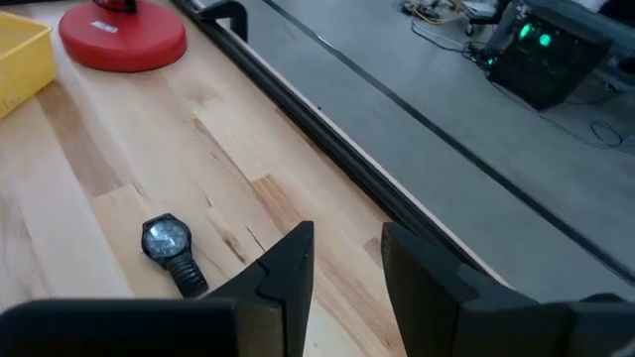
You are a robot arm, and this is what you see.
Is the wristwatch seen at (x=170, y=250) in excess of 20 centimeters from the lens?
yes

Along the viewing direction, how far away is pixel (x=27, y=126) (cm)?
approximately 32.0 centimeters

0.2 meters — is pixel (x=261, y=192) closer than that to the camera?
no

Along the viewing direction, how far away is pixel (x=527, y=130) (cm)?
approximately 210.0 centimeters

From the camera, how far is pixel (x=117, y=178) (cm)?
approximately 30.1 centimeters

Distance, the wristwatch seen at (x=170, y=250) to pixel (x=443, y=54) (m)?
approximately 2.788 meters

